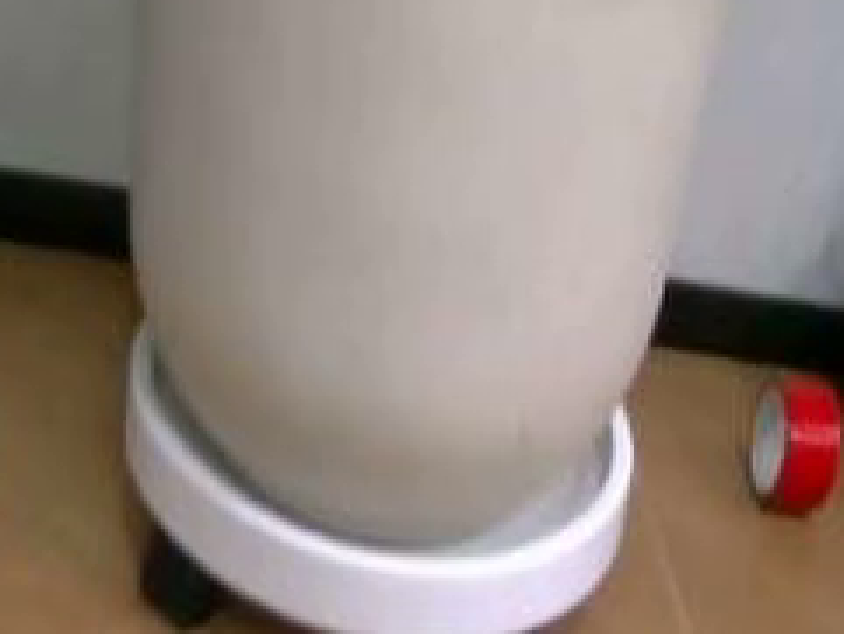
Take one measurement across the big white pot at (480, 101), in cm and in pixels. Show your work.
Actual span ≈ 33.3 cm
Edges: (141, 36), (688, 141)
Span in pixels = √((688 − 141)² + (141 − 36)²) = 557 px
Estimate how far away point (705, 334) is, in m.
1.249
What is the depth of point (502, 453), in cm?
69.2
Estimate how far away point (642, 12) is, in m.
0.608
